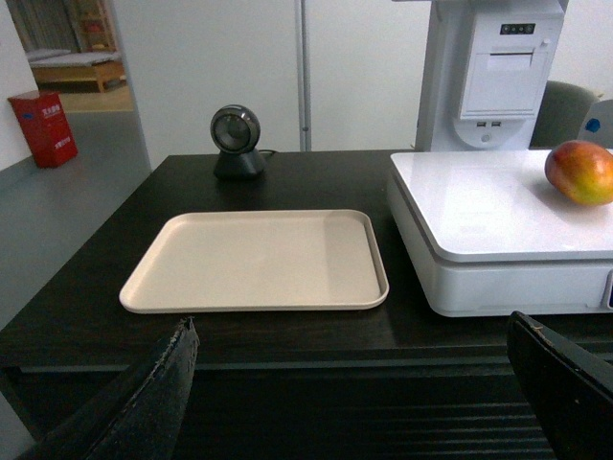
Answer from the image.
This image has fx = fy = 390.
Straight-line range from the fingertips to the mango: 422 mm.
To bring the tool in line with the beige tray, nudge it left.
Counting only the direction the gripper points, the beige tray is ahead of the jaw tips by 337 mm.
